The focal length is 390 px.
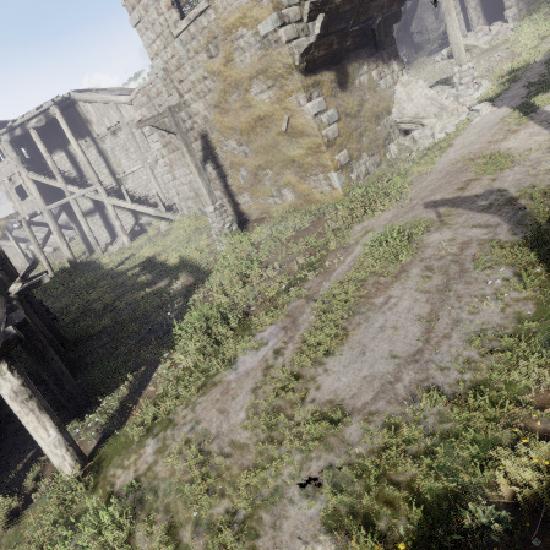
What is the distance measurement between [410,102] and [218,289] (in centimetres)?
969

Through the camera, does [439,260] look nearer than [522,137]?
Yes

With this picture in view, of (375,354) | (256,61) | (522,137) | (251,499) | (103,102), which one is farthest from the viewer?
(103,102)

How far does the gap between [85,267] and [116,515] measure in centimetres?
2164

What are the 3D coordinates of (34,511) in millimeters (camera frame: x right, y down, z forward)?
(-3713, 3614, 5936)

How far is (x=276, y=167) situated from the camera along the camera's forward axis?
12952 mm

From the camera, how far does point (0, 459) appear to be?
8.00 meters

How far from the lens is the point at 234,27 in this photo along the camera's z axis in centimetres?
1087

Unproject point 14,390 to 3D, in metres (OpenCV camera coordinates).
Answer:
(-4.01, 1.75, 5.75)

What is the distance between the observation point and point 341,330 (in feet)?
21.5

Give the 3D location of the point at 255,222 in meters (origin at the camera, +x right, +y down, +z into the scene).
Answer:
(-0.80, -2.04, 14.69)

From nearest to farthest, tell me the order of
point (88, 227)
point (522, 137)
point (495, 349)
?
1. point (495, 349)
2. point (522, 137)
3. point (88, 227)

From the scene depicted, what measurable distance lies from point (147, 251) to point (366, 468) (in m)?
17.9

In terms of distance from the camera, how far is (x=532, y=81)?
1303 cm

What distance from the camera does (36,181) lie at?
967 inches

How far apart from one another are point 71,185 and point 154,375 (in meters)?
20.5

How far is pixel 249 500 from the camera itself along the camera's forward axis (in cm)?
448

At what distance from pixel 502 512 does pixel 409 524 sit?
76cm

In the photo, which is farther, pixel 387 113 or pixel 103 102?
pixel 103 102

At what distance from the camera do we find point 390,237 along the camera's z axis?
7935 millimetres

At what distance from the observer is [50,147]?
82.6 feet

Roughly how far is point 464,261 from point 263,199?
28.3ft

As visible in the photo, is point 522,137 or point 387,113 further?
point 387,113
